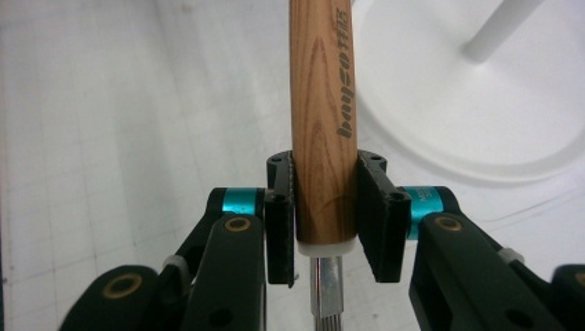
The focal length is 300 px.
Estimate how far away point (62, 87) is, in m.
0.21
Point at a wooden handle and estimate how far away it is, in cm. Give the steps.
Pixel: (322, 44)
Endpoints: (293, 122), (355, 120)
Span in the image = √((355 − 293)² + (122 − 120)²) = 62 px
True span ≈ 1.9 cm
Distance from the camera = focal length × true span / span in the image = 300 × 1.9 / 62 = 9.2 cm
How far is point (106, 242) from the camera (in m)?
0.18
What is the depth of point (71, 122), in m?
0.21
